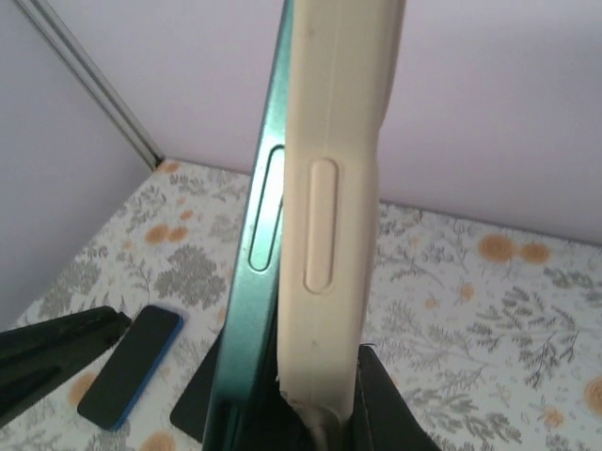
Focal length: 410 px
Input: Roughly how far is the floral-print worktop near (538, 310) from the point at (221, 101) in the actual scene?
Output: Approximately 47 centimeters.
Input: Tell me the distance from the viewpoint to the floral-print worktop near (538, 310).
Output: Approximately 39 centimeters.
Input: how far away is the point at (431, 339) from the cream silicone phone case near (340, 188)
Output: Approximately 40 centimeters.
Input: farther from camera: the point at (221, 101) or the cream silicone phone case near (340, 188)?
Output: The point at (221, 101).
